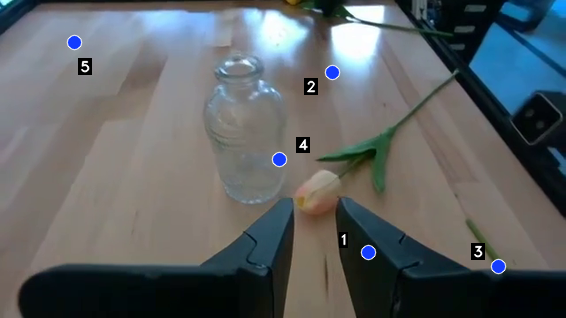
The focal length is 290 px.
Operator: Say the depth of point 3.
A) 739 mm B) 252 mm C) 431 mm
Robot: B
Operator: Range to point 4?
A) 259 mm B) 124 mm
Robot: A
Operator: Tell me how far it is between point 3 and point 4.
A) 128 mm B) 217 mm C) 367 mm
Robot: B
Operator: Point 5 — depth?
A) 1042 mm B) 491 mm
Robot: B
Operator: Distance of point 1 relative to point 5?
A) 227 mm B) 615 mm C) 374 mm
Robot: B
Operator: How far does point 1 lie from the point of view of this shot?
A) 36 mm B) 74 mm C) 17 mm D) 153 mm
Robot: B
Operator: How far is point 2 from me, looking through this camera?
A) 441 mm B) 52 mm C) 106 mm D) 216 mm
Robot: A
